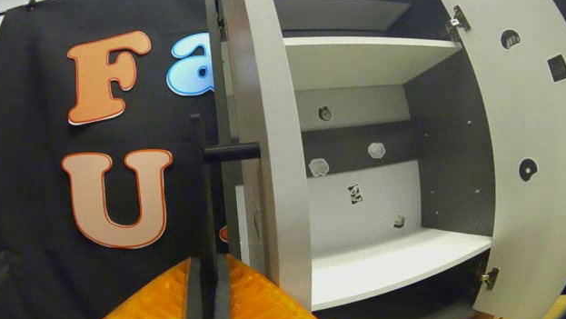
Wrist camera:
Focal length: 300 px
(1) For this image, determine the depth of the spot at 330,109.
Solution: 30.1 cm
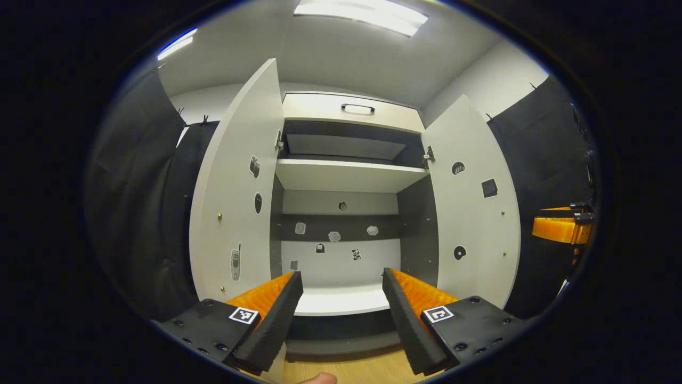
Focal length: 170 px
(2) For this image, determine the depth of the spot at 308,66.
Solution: 162.1 cm
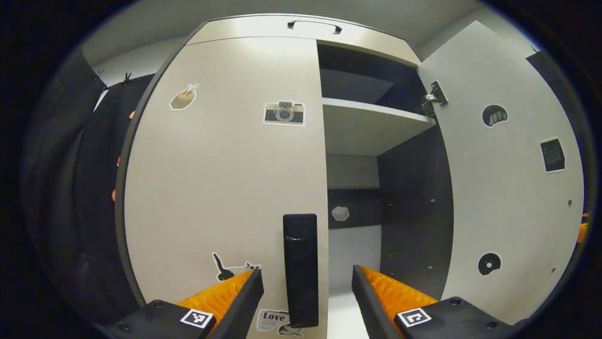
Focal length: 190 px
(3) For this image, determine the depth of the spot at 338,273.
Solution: 48.8 cm
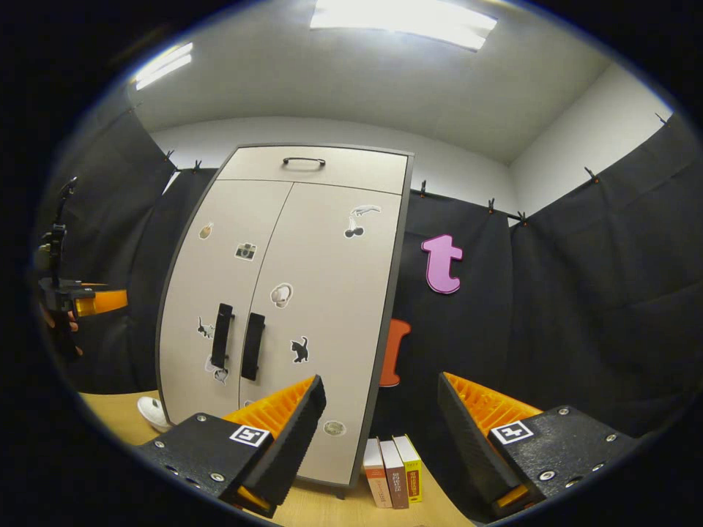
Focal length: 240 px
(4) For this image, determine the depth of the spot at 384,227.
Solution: 49.0 cm
